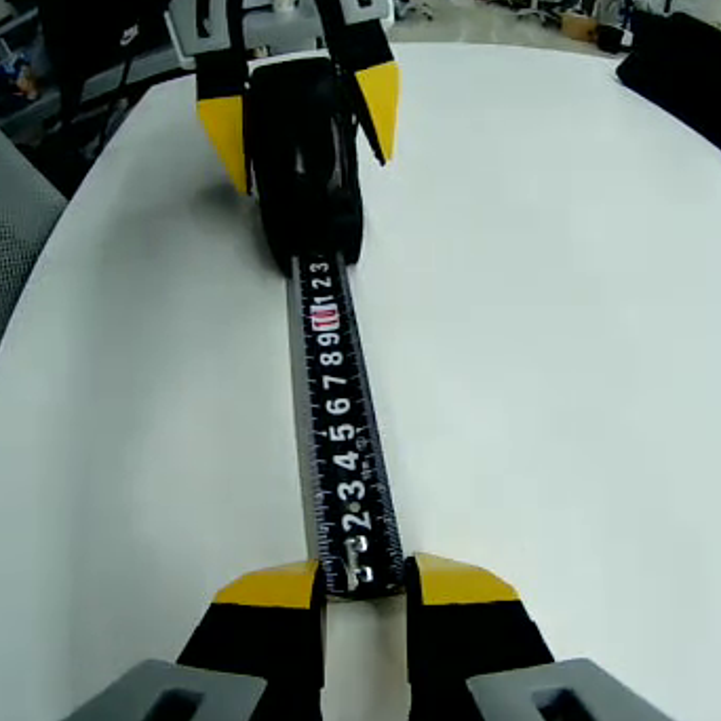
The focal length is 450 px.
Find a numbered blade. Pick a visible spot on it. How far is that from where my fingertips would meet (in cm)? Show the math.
Where the fingertips would meet: pixel (366, 556), depth ≈ 12.5 cm
Numbered blade: pixel (361, 559), depth ≈ 11.9 cm
Ahead = object depth − fingertip depth = 11.9 − 12.5 = -0.6 cm
Right of the fingertips ≈ -0.2 cm
Down from the fingertips ≈ -0.2 cm
Straight-line distance = √(ahead² + right² + down²) = √((-0.6)² + (-0.2)² + (-0.2)²) = 0.7 cm
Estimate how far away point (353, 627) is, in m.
0.12
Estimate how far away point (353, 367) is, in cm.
15.7
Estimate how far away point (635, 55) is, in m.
0.37
